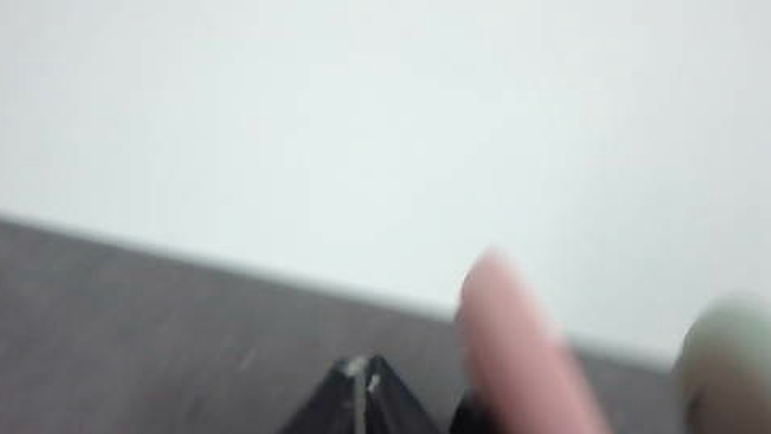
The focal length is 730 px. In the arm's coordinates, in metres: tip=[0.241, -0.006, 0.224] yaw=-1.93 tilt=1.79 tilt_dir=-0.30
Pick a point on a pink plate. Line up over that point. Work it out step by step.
Pink plate: pixel (542, 431)
Going straight down, the gripper lands: below the picture
Error right in the picture ≈ 0.088 m
Error up in the picture ≈ 0.160 m
Picture right, in the arm's axes = (cos(yaw), sin(yaw)) = (cos(-1.93), sin(-1.93)) = (-0.352, -0.936)
Picture up, in the arm's axes = (-sin(yaw), cos(yaw)) = (0.936, -0.352)
Move = error right · picture right + error up · picture up = 0.088 · (-0.352, -0.936) + 0.160 · (0.936, -0.352) = (0.119, -0.139) m
New position = tip + move = (0.241, -0.006) + (0.119, -0.139) = (0.360, -0.145) m
Distance to move = √(0.119² + (-0.139)²) = 0.183 m
Lined up before the move (within 0.02 m)? 0.183 ≥ 0.02, so no
